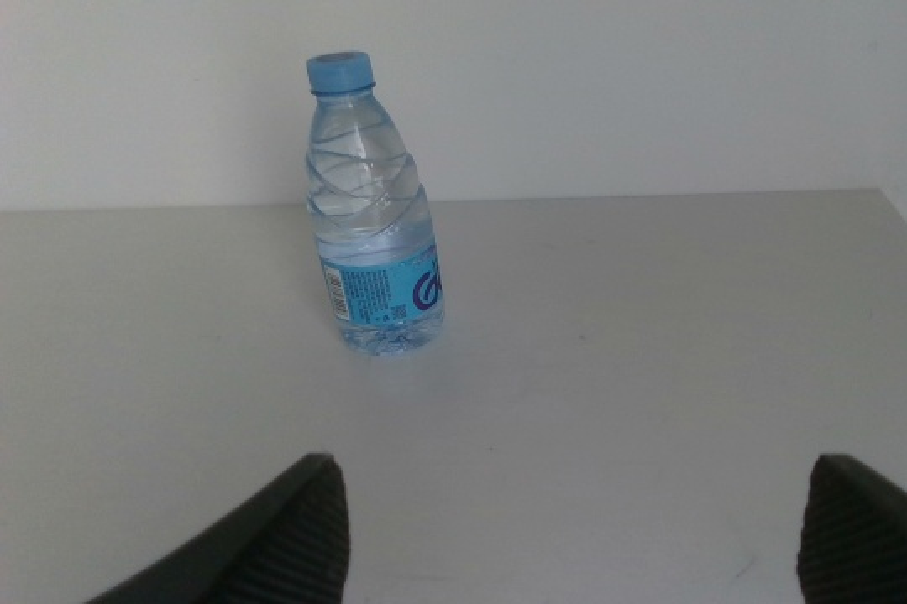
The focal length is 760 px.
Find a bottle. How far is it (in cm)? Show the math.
Position in the image: (366, 207)
Endpoints: (331, 55), (403, 352)
Apparent size = sqrt((403 - 331)^2 + (352 - 55)^2) = 306 px
Real size: about 16.6 cm
Distance from the camera = focal length * real size / apparent size = 760 * 16.6 / 306 = 41.2 cm
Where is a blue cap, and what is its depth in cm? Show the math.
Position in the image: (341, 69)
Endpoints: (310, 77), (370, 67)
Apparent size = sqrt((370 - 310)^2 + (77 - 67)^2) = 61 px
Real size: about 2.9 cm
Distance from the camera = focal length * real size / apparent size = 760 * 2.9 / 61 = 36.1 cm
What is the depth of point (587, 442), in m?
0.365
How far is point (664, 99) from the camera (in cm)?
59.2
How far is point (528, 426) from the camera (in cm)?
37.8
